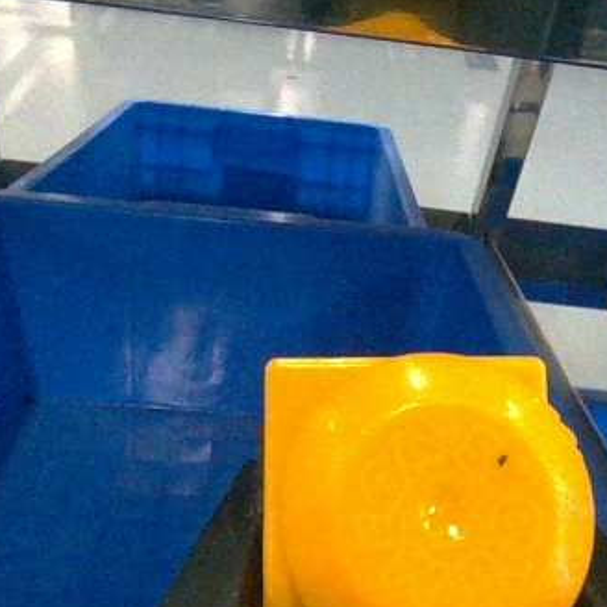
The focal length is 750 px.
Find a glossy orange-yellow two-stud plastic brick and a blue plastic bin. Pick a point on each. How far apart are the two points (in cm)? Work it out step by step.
Glossy orange-yellow two-stud plastic brick: at (432, 500), depth ≈ 6.6 cm
Blue plastic bin: at (328, 169), depth ≈ 95.2 cm
Gap across the image ≈ 21.2 cm
Depth gap = 95.2 - 6.6 = 88.6 cm
Straight-line distance = √(gap across the image² + depth gap²) = √(21.2² + 88.6²) = 91.1 cm
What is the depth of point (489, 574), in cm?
6.5
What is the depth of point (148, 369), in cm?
58.8
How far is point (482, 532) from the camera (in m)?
0.066
